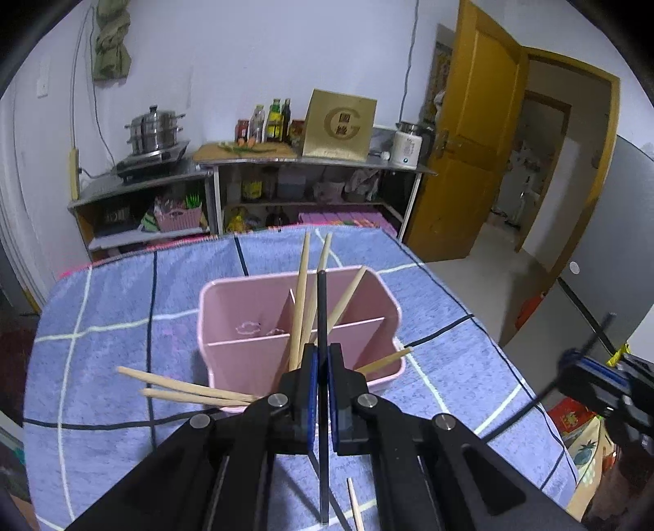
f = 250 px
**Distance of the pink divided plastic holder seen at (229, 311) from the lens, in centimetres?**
Approximately 20.6 cm.

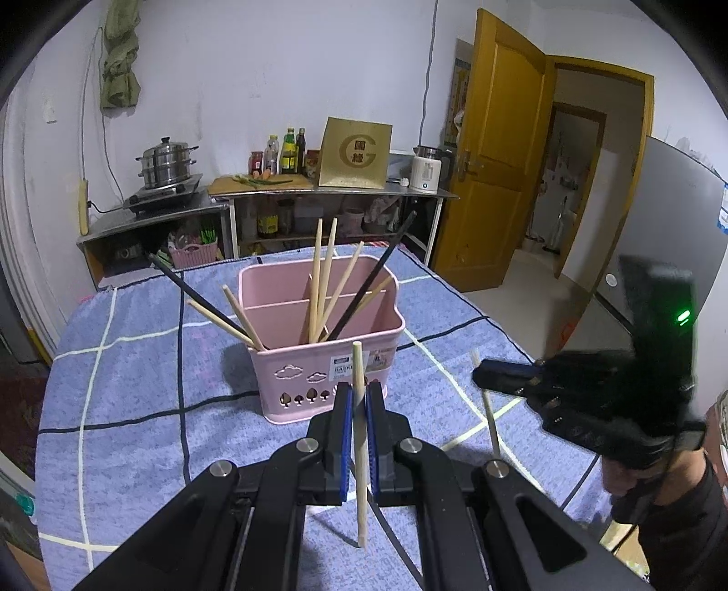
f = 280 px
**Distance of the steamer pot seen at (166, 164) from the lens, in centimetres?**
Approximately 83.9 cm.

